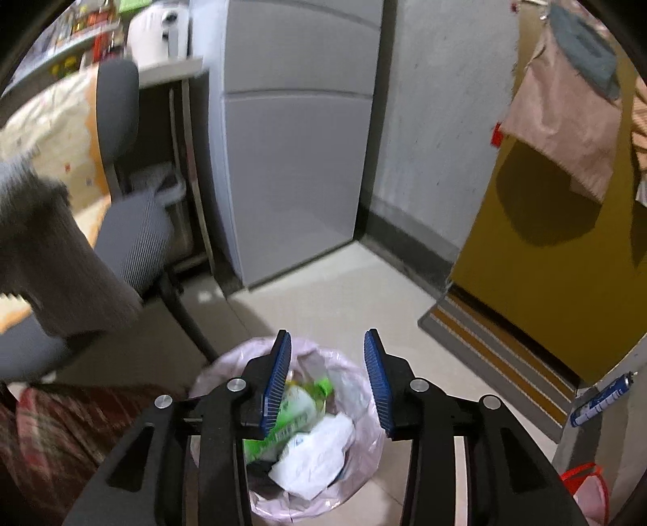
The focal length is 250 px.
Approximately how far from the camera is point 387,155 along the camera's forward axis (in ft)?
2.738

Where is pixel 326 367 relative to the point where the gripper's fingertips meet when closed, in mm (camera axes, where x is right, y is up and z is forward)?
(0, -105, 239)

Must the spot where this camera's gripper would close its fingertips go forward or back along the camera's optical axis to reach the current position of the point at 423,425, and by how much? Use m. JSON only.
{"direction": "back", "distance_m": 0.073}

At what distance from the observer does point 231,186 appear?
56.1cm

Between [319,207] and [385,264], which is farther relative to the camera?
[385,264]

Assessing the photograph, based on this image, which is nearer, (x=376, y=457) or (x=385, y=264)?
(x=376, y=457)

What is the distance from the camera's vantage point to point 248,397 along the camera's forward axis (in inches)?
2.86

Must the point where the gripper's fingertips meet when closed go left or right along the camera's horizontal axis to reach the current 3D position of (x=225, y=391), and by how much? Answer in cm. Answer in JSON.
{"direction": "left", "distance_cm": 3.4}

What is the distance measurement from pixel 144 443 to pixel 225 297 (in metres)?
0.798

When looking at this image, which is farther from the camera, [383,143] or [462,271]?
[383,143]

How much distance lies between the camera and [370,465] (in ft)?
0.795

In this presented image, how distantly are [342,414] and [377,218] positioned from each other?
2.681ft

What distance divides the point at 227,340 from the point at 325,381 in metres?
0.410

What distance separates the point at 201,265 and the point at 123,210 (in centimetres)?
57.3

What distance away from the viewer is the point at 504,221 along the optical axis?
553mm

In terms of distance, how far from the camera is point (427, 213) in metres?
0.823

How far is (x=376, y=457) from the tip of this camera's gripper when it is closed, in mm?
234

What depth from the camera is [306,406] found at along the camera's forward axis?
339 millimetres

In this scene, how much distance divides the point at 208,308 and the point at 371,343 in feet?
2.525

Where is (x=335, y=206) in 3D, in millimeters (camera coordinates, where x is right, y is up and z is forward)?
(33, 247, 862)

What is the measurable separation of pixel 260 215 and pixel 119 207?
0.403m

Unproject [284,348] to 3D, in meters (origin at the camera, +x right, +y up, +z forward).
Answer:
(-0.018, -0.032, 0.106)

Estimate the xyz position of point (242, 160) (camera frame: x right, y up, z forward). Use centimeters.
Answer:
(-20.2, 28.0, 53.6)

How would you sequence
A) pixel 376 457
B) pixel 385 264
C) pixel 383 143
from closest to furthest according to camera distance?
pixel 376 457
pixel 383 143
pixel 385 264

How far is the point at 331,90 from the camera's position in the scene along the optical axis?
55.6 centimetres

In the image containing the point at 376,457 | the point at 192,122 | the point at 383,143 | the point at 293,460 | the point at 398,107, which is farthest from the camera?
the point at 383,143

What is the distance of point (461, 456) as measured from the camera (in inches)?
17.40
